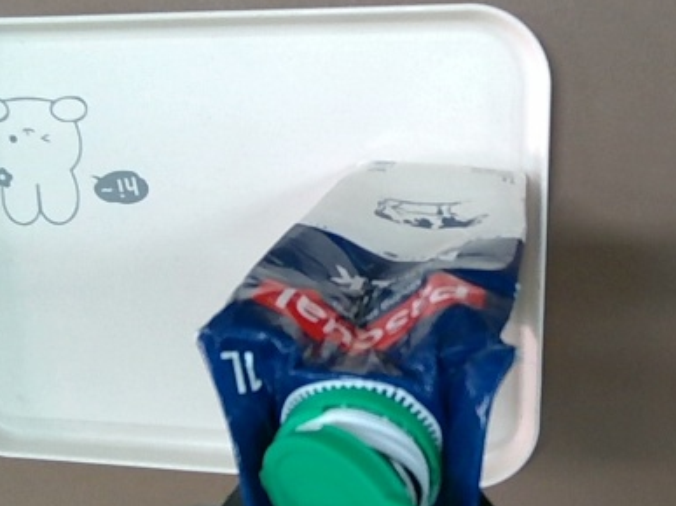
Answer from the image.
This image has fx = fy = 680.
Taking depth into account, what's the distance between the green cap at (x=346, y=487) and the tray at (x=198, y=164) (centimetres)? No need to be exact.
It comes to 24 centimeters.
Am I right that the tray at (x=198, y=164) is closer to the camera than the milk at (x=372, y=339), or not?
no
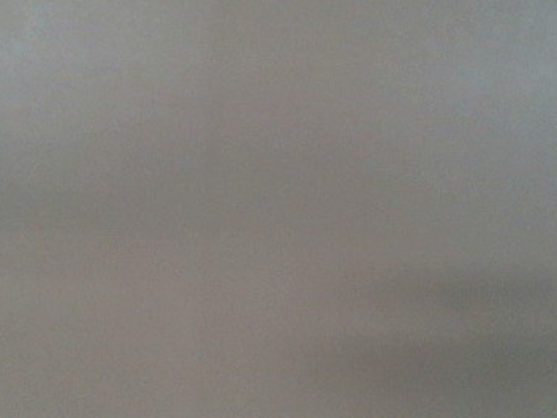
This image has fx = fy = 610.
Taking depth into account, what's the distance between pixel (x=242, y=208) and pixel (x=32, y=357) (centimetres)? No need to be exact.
It comes to 26 centimeters.
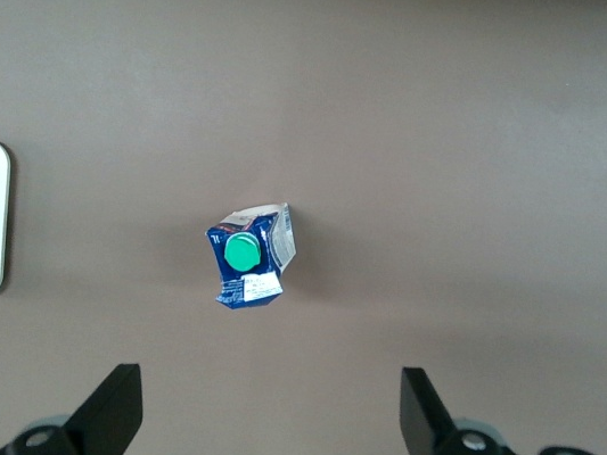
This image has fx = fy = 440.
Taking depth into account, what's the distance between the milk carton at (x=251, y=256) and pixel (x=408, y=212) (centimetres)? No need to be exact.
It comes to 26 centimeters.
